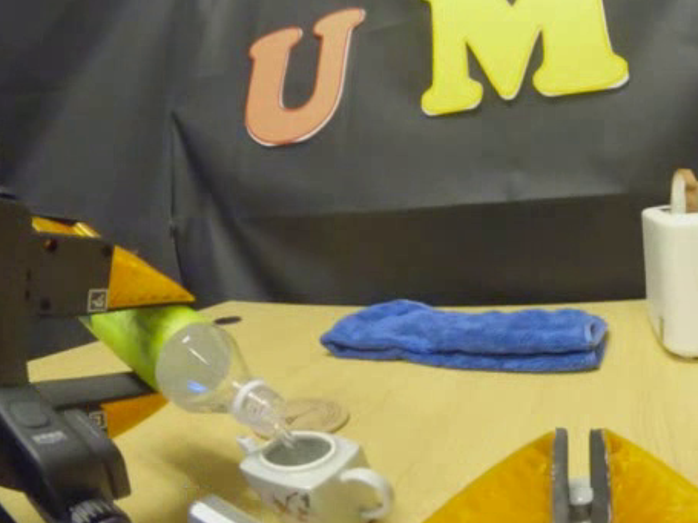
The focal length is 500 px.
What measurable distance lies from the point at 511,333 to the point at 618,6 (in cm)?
59.3

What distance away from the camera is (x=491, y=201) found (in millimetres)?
763

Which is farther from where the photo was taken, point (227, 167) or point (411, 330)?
point (227, 167)

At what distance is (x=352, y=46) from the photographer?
37.66 inches

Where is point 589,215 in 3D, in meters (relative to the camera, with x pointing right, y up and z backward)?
(0.354, 0.077, -0.662)

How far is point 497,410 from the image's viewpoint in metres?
0.403

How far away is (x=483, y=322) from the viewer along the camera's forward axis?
0.584 metres

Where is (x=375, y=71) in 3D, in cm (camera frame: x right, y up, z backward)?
(2.6, 41.4, -91.4)

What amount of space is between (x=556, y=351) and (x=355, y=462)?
1.063 feet

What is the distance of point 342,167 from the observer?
957mm

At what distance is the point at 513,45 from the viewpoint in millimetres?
720

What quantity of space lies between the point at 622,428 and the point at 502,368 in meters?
0.181

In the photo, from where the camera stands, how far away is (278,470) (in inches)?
9.26

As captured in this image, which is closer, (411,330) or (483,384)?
(483,384)

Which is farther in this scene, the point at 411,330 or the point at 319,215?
the point at 319,215

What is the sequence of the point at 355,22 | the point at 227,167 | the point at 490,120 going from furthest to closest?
1. the point at 227,167
2. the point at 355,22
3. the point at 490,120

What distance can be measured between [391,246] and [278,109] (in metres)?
0.462

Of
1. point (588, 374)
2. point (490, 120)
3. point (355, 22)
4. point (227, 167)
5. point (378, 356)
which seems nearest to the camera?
point (588, 374)

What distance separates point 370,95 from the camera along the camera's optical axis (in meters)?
0.920

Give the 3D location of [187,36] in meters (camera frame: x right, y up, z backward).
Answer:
(-0.583, 0.718, -1.340)

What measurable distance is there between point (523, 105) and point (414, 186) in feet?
0.815

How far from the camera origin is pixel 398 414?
435mm

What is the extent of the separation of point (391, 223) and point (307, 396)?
0.469 meters
